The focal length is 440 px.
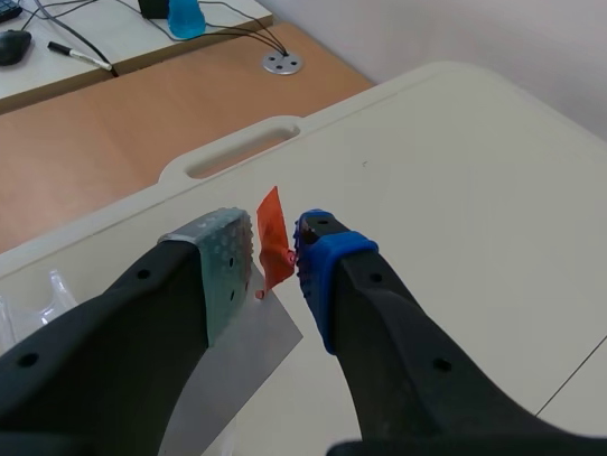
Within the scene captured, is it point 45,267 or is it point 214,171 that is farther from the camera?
point 214,171

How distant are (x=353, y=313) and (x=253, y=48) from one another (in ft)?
2.684

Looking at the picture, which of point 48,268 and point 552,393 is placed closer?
point 552,393

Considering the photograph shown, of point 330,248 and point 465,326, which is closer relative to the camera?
point 330,248

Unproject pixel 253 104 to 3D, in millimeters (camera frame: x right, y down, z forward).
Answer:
(-82, -203, 718)

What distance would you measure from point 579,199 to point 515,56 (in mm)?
301

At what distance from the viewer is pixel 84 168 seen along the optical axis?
0.621m

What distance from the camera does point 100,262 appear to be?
11.12 inches

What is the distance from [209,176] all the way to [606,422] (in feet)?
0.958

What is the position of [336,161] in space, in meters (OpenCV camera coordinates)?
(0.026, -0.052, 0.345)

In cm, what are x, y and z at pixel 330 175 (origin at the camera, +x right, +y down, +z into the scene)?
(2.1, -4.1, 33.7)

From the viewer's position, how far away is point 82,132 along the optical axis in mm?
663

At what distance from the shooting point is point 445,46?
62.9cm

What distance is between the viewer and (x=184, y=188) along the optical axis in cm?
31.9

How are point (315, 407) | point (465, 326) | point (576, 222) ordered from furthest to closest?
point (576, 222), point (465, 326), point (315, 407)

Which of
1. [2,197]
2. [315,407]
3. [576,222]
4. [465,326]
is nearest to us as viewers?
[315,407]

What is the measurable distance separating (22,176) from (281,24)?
55.6 cm

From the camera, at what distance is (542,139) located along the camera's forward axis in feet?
1.230

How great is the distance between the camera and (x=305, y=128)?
36.7cm

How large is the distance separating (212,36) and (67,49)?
0.834 feet

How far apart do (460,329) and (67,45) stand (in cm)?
82.5

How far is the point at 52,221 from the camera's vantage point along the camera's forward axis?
565mm

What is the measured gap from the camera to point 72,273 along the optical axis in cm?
27.7
